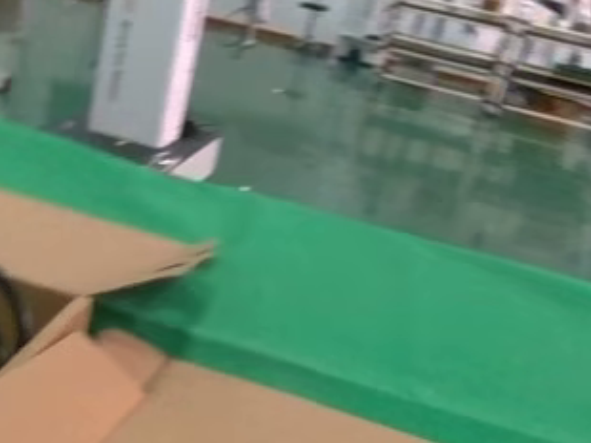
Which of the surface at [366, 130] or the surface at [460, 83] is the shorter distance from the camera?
the surface at [366, 130]
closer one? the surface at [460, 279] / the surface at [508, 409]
the surface at [508, 409]
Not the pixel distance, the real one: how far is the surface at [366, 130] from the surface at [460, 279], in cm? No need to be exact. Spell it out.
four hundred fourteen centimetres
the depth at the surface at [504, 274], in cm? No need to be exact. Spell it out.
seventy-one centimetres
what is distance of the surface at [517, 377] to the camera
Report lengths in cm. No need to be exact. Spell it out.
fifty-four centimetres
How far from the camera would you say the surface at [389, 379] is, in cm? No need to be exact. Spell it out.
forty-nine centimetres
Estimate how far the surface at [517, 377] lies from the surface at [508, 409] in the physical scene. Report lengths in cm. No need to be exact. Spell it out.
five centimetres
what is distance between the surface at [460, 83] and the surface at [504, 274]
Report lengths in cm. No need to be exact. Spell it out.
five hundred eighty-one centimetres
